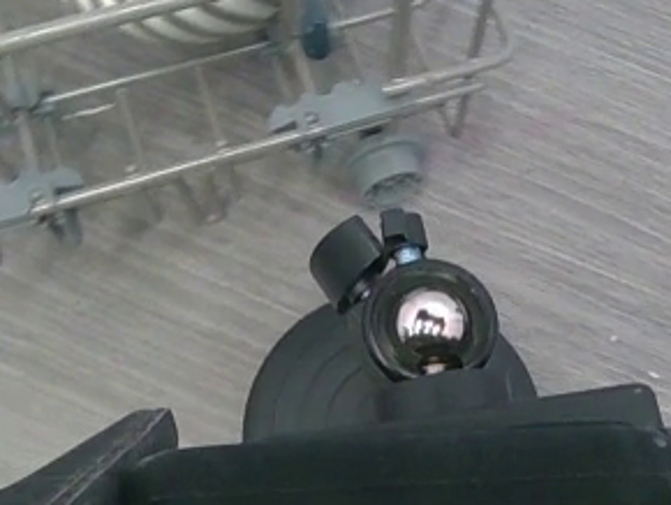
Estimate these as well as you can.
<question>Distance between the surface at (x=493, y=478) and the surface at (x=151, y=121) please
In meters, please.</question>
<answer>0.295</answer>
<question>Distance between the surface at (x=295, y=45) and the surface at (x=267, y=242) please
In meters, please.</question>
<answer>0.077</answer>
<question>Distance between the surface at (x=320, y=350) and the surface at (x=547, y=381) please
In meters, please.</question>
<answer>0.091</answer>
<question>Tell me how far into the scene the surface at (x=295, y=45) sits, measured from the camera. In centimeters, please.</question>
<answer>34.1</answer>
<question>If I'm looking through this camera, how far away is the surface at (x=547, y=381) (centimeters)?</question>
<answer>34.7</answer>
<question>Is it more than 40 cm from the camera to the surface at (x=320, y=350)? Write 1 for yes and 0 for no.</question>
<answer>0</answer>
